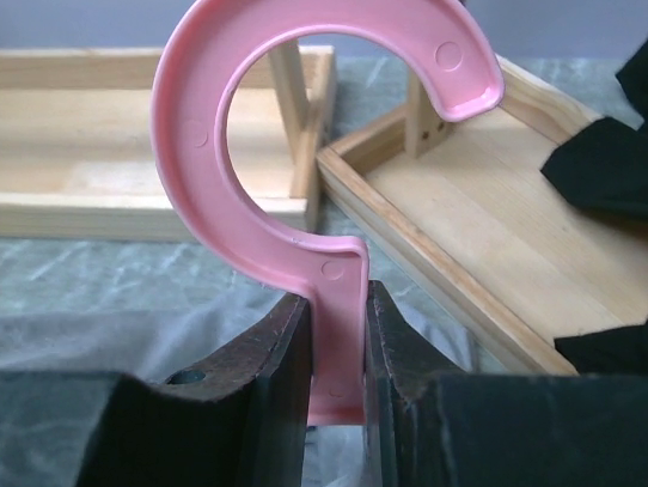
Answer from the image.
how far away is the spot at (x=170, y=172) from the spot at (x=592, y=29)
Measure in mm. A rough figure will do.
599 mm.
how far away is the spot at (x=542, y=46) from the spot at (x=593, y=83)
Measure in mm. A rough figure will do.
78 mm.
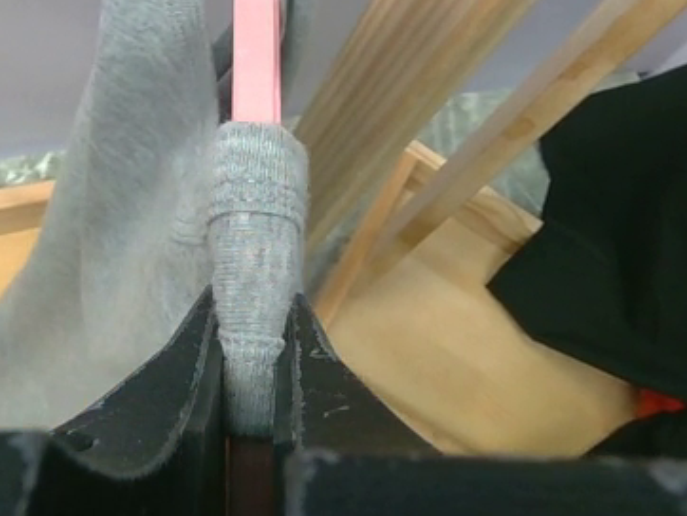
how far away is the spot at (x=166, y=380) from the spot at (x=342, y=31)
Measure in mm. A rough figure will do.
535 mm.
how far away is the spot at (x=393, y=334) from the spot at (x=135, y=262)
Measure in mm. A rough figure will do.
456 mm.
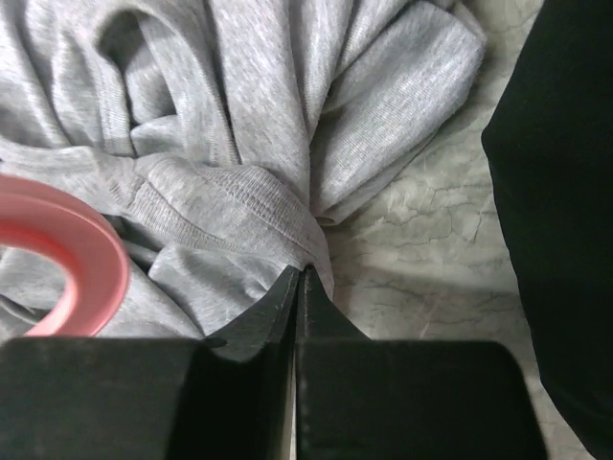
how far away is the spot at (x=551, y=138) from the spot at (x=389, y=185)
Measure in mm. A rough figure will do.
62 mm.
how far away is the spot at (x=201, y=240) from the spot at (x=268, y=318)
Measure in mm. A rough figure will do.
66 mm.
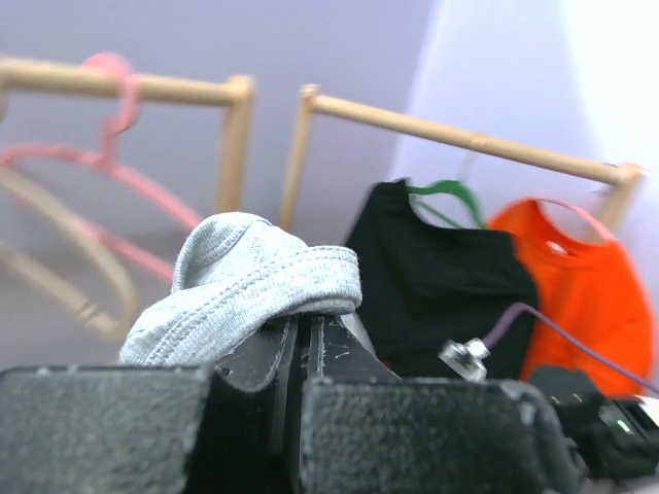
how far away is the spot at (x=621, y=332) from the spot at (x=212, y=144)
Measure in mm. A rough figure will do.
739 mm.
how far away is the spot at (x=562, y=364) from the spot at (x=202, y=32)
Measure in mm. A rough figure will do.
821 mm.
